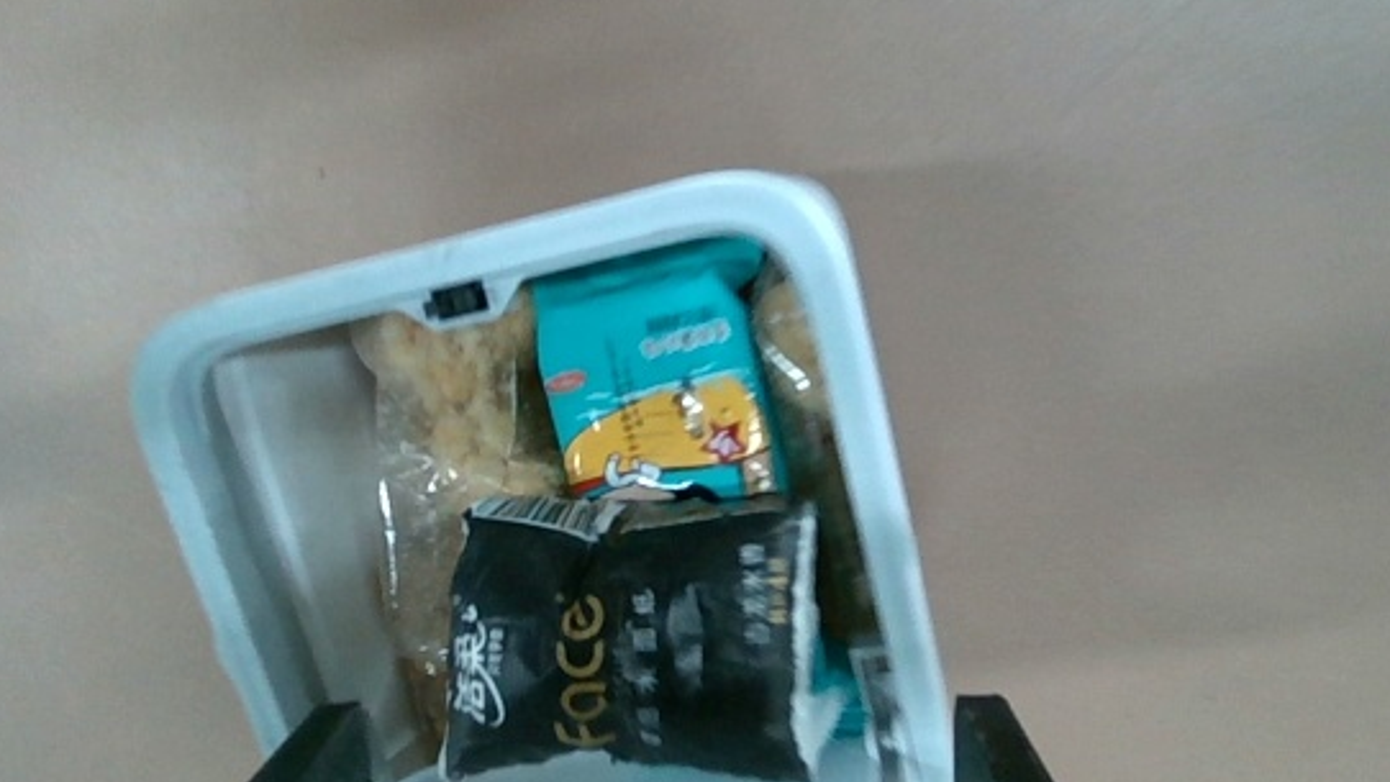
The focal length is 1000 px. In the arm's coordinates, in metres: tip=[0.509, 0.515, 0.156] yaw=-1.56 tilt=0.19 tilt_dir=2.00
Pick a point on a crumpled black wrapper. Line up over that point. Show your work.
Crumpled black wrapper: at (634, 639)
Where the gripper would land: (695, 641)
Gap right in the picture ≈ -0.012 m
Gap up in the picture ≈ -0.001 m
Picture right, in the arm's axes = (cos(yaw), sin(yaw)) = (cos(-1.56), sin(-1.56)) = (0.011, -1.000)
Picture up, in the arm's axes = (-sin(yaw), cos(yaw)) = (1.000, 0.011)
Move = gap right × picture right + gap up × picture up = -0.012 × (0.011, -1.000) + (-0.001) × (1.000, 0.011) = (-0.001, 0.012) m
New position = tip + move = (0.509, 0.515) + (-0.001, 0.012) = (0.508, 0.527) m
Distance to move = √((-0.001)² + 0.012²) = 0.012 m
Already lined up (within 0.02 m)? 0.012 < 0.02, so yes
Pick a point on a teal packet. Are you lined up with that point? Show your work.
Teal packet: at (657, 393)
Where the gripper would land: (695, 641)
Gap right in the picture ≈ -0.013 m
Gap up in the picture ≈ 0.042 m
Picture right, in the arm's axes = (cos(yaw), sin(yaw)) = (cos(-1.56), sin(-1.56)) = (0.011, -1.000)
Picture up, in the arm's axes = (-sin(yaw), cos(yaw)) = (1.000, 0.011)
Move = gap right × picture right + gap up × picture up = -0.013 × (0.011, -1.000) + 0.042 × (1.000, 0.011) = (0.042, 0.013) m
New position = tip + move = (0.509, 0.515) + (0.042, 0.013) = (0.551, 0.528) m
Distance to move = √(0.042² + 0.013²) = 0.044 m
Lined up (within 0.02 m)? 0.044 ≥ 0.02, so no
